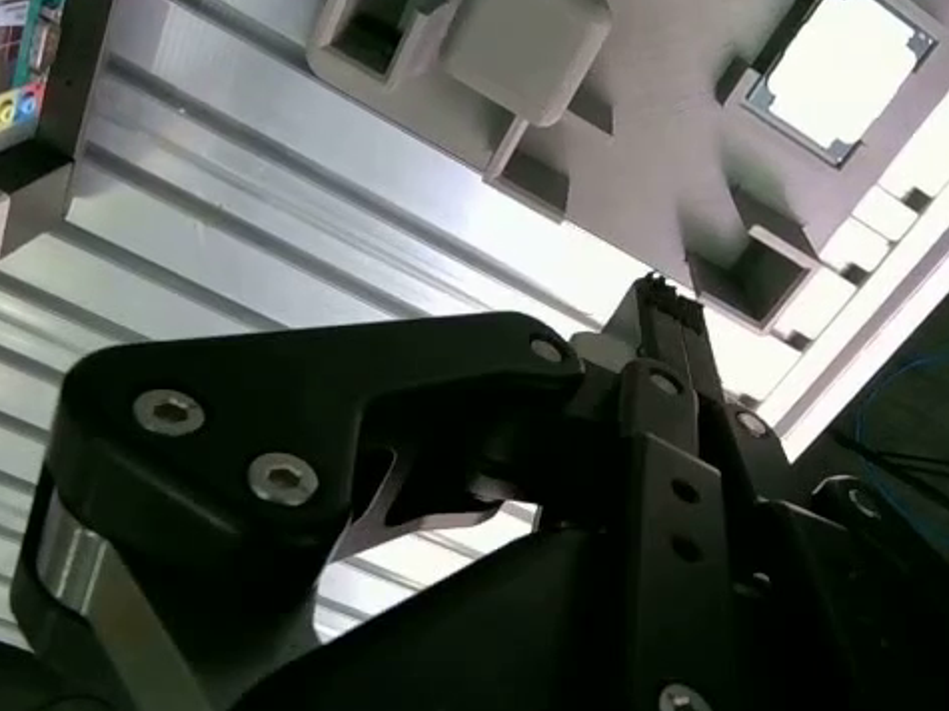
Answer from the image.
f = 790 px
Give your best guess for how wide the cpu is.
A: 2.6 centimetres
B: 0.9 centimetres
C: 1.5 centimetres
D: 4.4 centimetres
D
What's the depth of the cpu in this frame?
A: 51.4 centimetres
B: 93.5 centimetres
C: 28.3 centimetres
C
